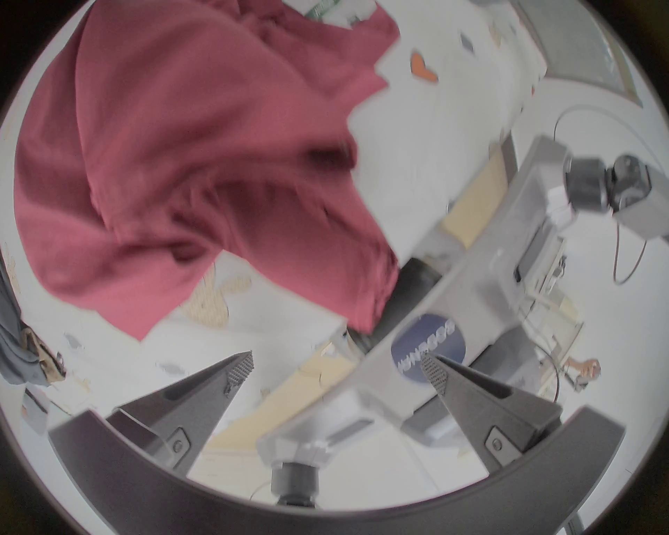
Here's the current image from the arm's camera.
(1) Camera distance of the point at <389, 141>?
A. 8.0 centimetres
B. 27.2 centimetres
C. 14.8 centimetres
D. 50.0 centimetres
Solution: C
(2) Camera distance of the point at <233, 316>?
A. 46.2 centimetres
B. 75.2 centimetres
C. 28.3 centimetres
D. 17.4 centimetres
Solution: D
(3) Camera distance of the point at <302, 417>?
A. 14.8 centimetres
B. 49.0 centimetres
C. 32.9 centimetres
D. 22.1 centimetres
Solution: D
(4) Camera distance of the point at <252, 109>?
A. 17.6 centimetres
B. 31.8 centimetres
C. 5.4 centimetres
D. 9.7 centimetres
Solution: D
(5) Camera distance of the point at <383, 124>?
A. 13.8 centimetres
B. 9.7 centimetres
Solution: A
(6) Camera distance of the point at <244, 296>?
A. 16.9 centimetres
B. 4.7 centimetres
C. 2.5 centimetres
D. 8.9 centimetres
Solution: A
